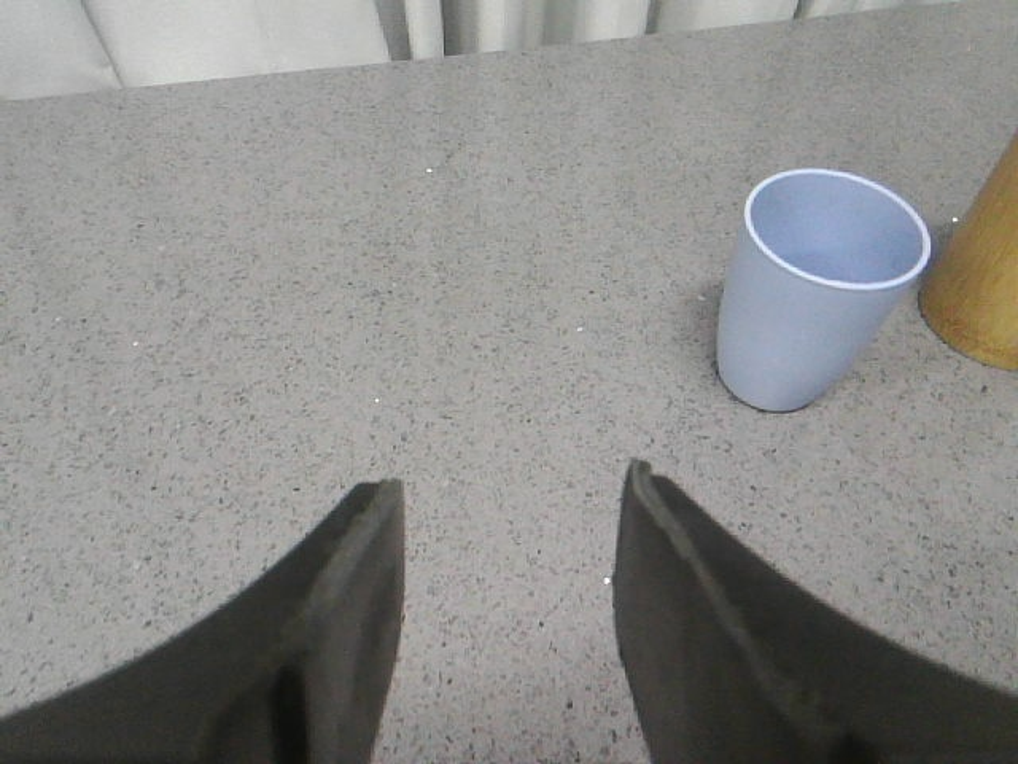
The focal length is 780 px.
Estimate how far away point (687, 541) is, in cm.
9.3
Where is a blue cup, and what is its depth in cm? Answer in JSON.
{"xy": [821, 290], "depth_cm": 31.5}
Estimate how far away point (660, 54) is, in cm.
63.1
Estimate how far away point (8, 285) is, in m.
0.444
